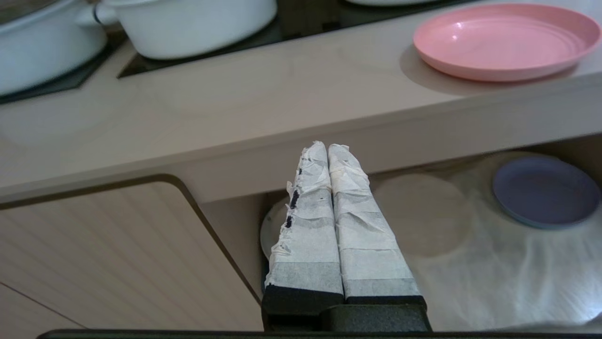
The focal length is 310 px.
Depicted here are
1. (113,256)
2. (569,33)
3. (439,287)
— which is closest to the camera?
(569,33)

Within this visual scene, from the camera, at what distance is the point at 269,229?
0.77m

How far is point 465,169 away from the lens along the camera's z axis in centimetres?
80.7

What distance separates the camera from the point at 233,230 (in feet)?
1.89

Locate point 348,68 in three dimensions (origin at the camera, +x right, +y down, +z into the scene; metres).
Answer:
(0.069, -0.152, 0.442)

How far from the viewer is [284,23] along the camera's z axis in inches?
24.39

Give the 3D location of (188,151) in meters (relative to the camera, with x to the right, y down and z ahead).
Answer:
(-0.137, -0.027, 0.374)

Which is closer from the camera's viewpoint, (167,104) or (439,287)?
(167,104)

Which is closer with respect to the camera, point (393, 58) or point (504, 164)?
point (393, 58)

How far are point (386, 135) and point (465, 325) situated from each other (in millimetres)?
604

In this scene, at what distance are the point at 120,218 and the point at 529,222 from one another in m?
0.78

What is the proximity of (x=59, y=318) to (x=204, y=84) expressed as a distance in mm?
625

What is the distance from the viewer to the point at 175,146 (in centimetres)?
38.7

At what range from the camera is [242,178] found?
1.353ft

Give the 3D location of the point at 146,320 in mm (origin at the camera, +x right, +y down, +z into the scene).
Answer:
(-352, 334, 690)

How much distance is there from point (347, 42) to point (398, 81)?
16.2 cm

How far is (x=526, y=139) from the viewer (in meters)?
0.41

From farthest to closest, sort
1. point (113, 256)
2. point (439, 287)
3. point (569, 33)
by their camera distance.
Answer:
point (439, 287), point (113, 256), point (569, 33)

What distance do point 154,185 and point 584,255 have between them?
0.85m

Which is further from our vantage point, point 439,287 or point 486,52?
point 439,287

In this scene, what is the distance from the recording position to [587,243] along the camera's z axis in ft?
2.10

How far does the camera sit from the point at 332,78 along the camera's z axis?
0.43 m

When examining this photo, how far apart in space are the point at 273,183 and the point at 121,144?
21.5 cm
